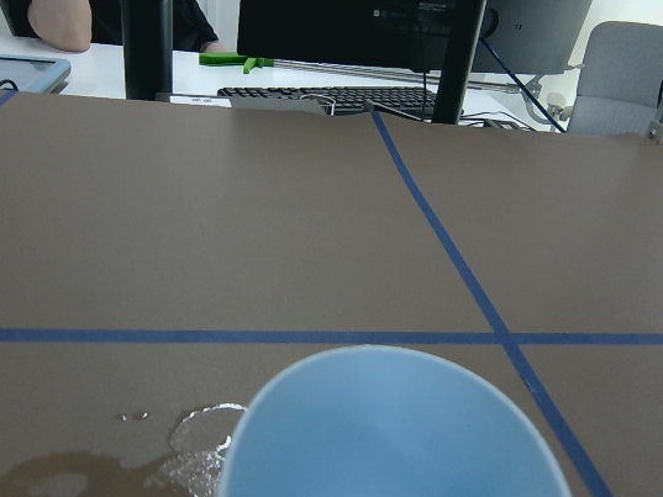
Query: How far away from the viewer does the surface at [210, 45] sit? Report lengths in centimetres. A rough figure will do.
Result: 150 cm.
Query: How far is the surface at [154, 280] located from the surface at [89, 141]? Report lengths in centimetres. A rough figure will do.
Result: 23 cm or so.
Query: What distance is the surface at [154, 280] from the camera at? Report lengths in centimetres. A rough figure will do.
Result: The surface at [154, 280] sits about 35 cm away.
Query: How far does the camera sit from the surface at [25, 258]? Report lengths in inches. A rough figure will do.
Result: I'd say 14 in.
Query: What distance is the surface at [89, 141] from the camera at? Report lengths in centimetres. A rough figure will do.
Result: 51 cm or so.
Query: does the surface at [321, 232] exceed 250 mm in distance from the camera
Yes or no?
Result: yes
